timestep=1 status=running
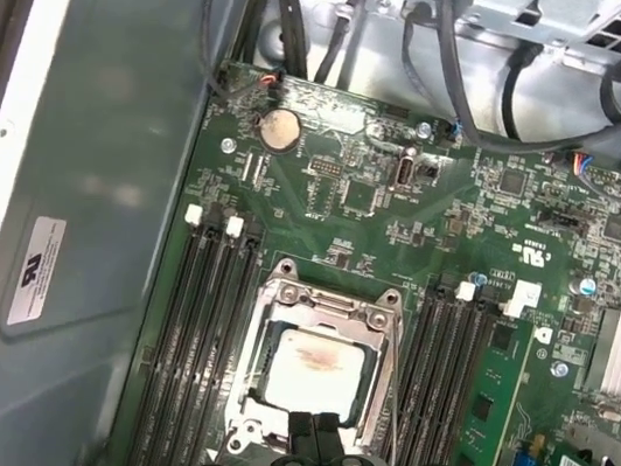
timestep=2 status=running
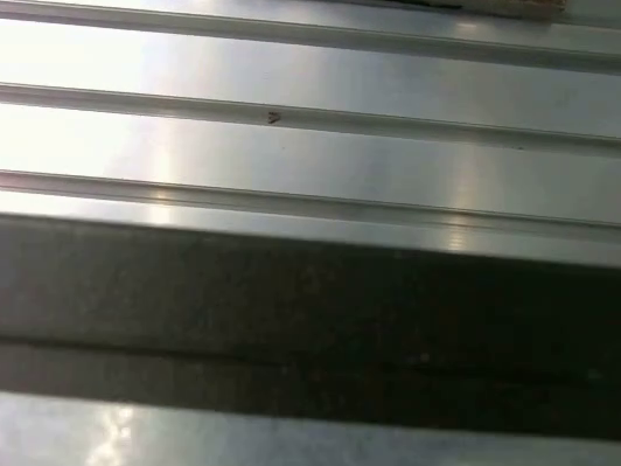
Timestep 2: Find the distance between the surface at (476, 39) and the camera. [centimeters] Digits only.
22.2
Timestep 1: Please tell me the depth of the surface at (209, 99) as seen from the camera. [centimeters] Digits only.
24.1
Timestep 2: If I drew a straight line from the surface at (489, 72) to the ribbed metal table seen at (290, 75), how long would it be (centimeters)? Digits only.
9.2
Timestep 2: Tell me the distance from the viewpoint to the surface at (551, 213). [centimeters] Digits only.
21.4
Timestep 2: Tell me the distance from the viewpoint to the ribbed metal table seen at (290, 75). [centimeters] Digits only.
21.4
